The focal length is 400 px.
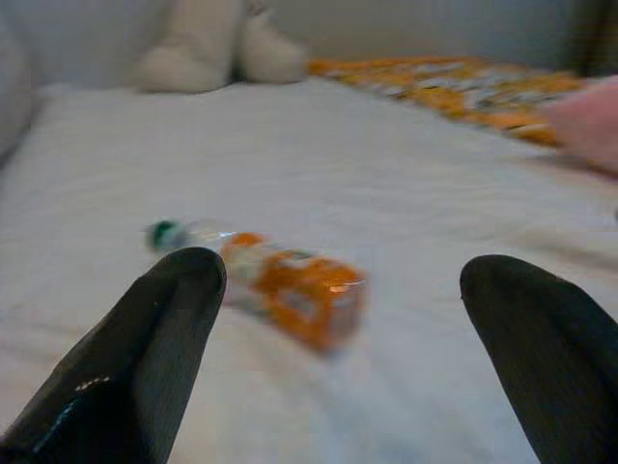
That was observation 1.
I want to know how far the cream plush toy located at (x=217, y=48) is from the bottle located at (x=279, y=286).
roughly 36.2 inches

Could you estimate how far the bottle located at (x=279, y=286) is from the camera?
roughly 10.6 inches

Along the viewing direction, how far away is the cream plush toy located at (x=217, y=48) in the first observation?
roughly 39.6 inches

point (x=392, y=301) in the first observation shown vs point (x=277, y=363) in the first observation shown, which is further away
point (x=392, y=301) in the first observation shown

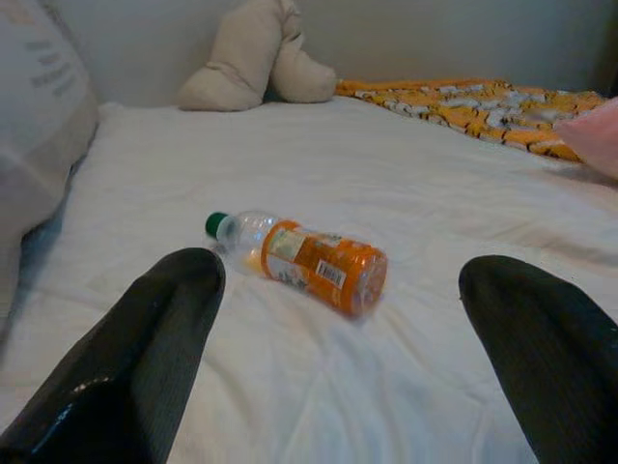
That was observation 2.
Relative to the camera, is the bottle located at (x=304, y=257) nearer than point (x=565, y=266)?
yes

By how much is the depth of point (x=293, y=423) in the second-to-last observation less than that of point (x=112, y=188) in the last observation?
13.8 inches

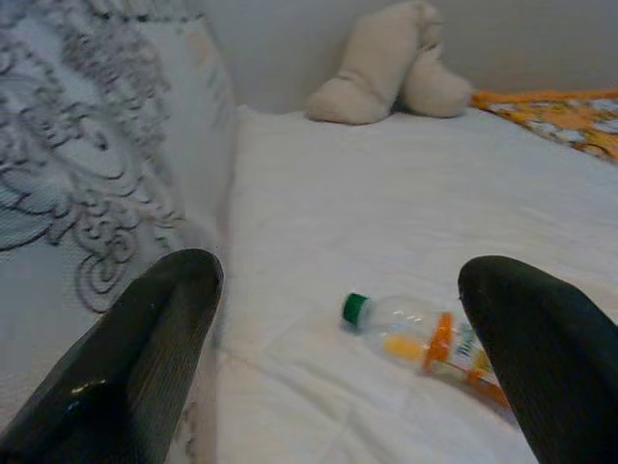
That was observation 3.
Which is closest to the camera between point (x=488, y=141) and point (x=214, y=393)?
point (x=214, y=393)

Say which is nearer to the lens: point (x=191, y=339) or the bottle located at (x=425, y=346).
point (x=191, y=339)

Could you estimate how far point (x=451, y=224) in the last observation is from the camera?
roughly 23.3 inches

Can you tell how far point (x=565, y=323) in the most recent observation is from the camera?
roughly 2.6 inches

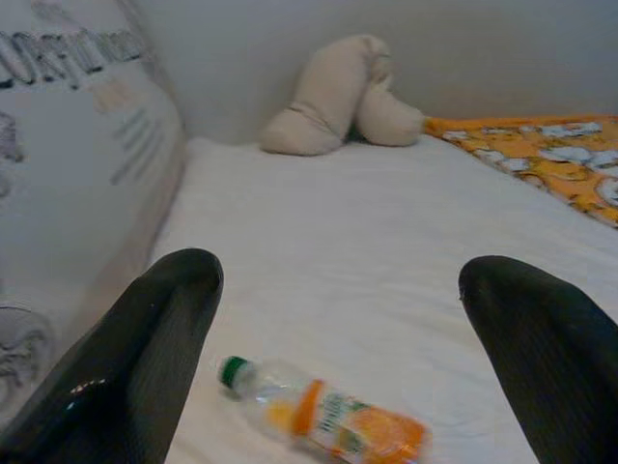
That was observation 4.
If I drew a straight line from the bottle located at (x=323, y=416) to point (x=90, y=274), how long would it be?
roughly 10.3 inches

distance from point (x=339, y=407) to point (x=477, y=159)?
roughly 33.9 inches

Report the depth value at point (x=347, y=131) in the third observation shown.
roughly 38.8 inches

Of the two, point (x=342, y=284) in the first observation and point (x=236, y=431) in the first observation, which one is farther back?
point (x=342, y=284) in the first observation

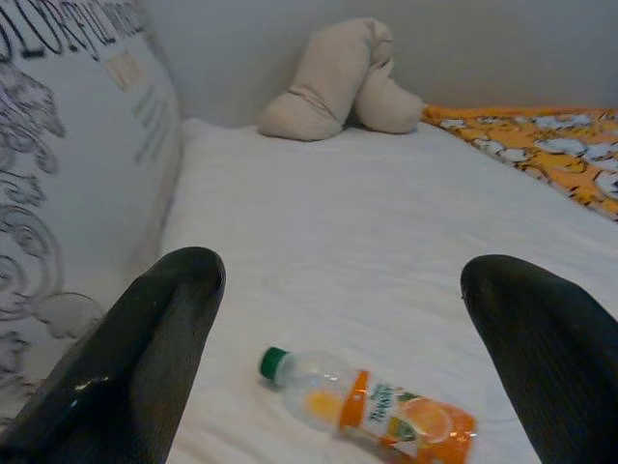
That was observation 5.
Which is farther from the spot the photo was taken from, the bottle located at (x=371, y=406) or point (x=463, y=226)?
point (x=463, y=226)

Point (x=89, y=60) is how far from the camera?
roughly 17.9 inches

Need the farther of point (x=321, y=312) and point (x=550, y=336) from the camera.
point (x=321, y=312)

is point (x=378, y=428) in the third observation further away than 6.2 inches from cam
yes

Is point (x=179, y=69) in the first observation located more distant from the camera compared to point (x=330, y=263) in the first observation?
yes

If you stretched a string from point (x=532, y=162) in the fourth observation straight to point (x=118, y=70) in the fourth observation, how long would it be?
roughly 35.7 inches

